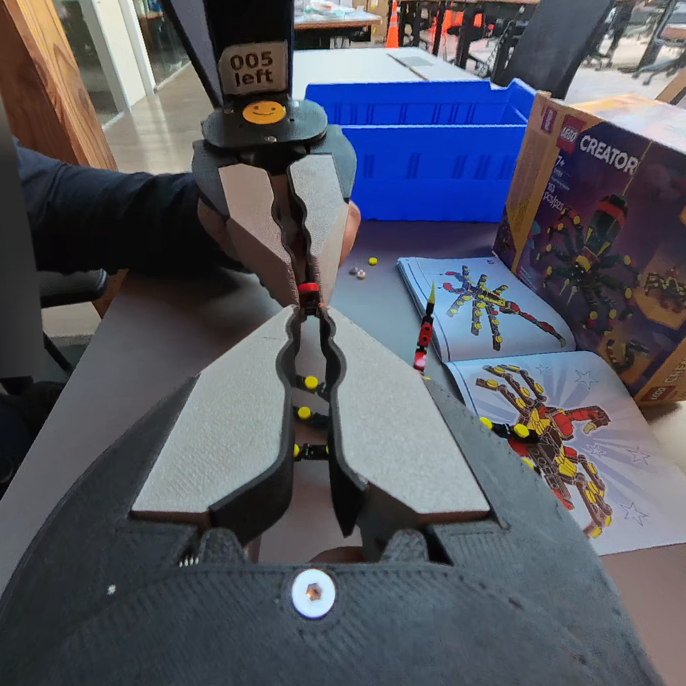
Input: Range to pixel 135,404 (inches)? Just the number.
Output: 9.5
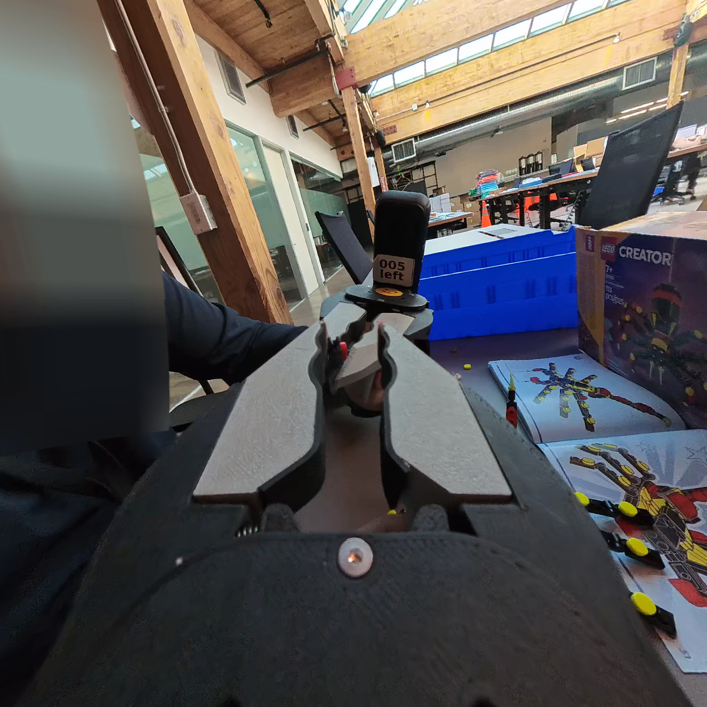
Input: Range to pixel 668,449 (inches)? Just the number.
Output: 7.8
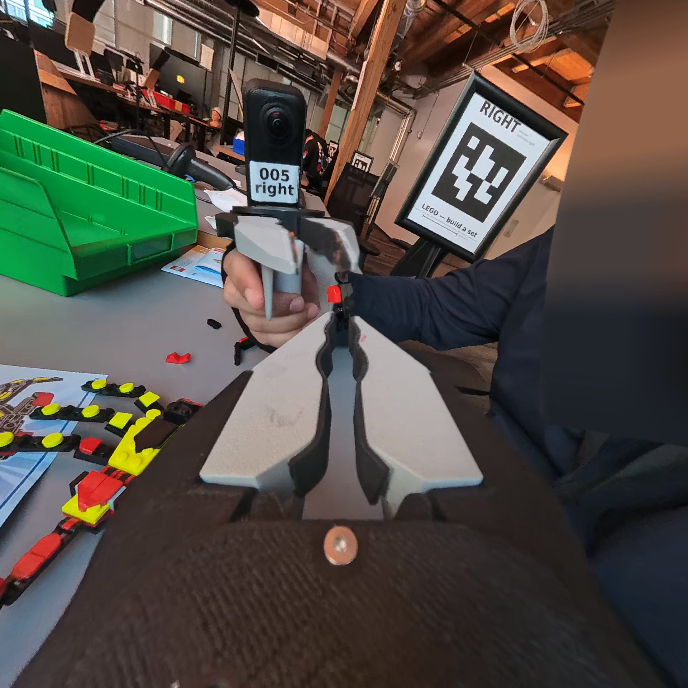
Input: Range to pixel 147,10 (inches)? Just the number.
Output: 194.5
